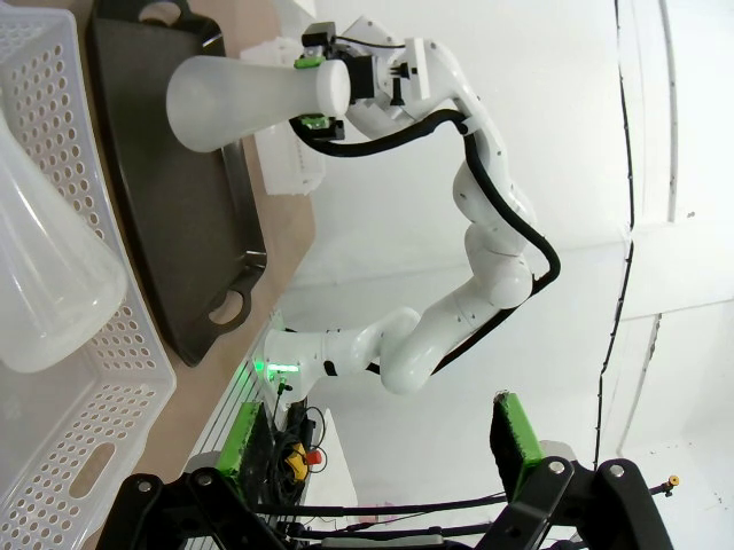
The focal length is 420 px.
- What's the length of the vector from the spot at pixel column 658, row 285 to the spot at pixel column 690, row 142?
A) 0.15 m
B) 0.07 m
C) 0.70 m
D) 0.32 m
- C) 0.70 m
- Distance from camera to the spot at pixel column 437, row 225 minus distance to the spot at pixel column 60, row 317: what is it?
A) 5.77 m
B) 1.51 m
C) 11.29 m
D) 2.95 m
- B) 1.51 m
- If I'm looking through this camera, how far away is the spot at pixel column 658, row 285?
A) 1.65 m
B) 2.39 m
- A) 1.65 m
